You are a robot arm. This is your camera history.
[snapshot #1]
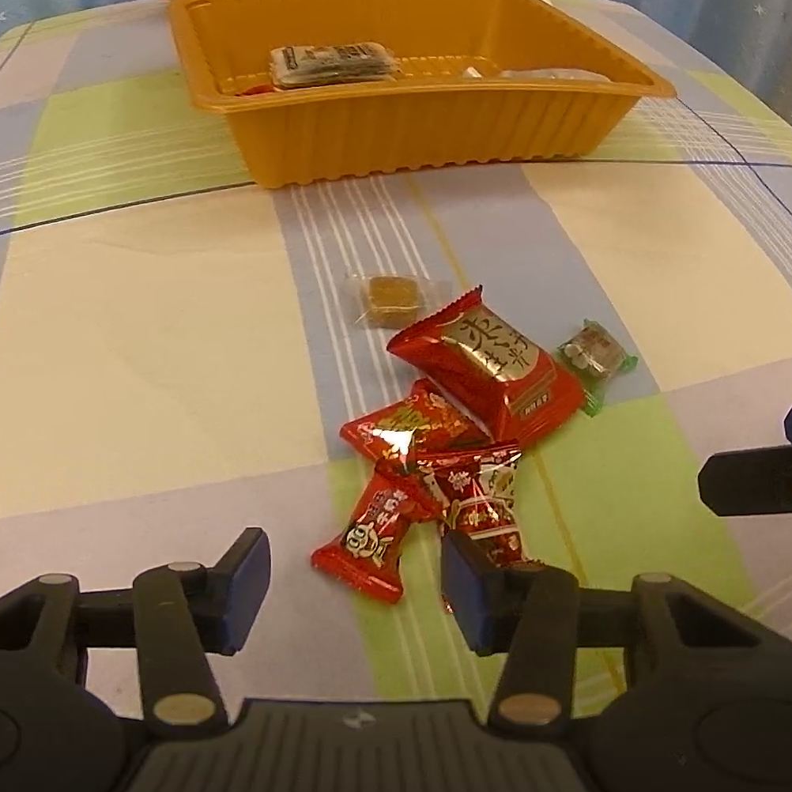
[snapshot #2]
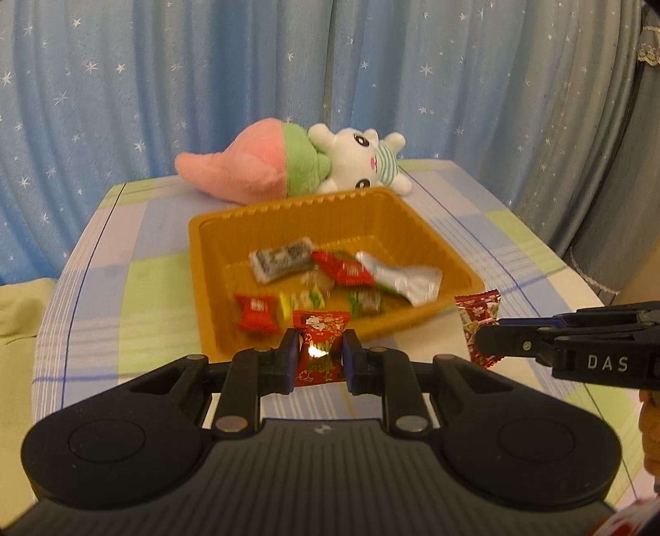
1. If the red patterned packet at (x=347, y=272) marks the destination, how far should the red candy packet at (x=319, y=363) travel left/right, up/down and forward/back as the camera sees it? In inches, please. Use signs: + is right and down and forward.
1.1, -1.5, 7.5
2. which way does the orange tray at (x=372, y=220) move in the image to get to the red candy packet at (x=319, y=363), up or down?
down
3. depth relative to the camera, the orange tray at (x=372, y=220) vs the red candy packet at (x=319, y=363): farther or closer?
farther
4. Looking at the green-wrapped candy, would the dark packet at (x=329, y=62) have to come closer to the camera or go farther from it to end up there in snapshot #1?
closer
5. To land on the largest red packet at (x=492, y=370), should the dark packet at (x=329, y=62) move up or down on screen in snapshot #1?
down
